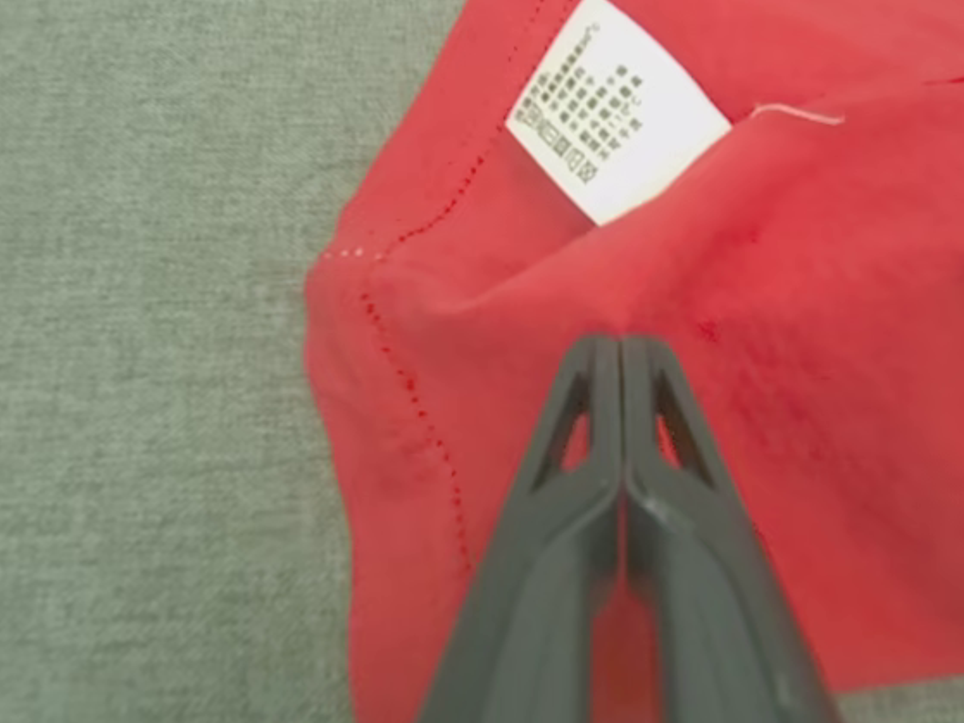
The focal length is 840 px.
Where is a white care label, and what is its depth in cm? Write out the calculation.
Pixel: (614, 109)
Opposite edges: (546, 173), (666, 52)
Span in the image = √((666 − 546)² + (173 − 52)²) = 170 px
True span ≈ 2.7 cm
Depth = focal length × true span / span in the image = 840 × 2.7 / 170 = 13.3 cm
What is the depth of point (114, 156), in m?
0.144
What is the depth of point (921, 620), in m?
0.125
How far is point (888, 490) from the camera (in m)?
0.124
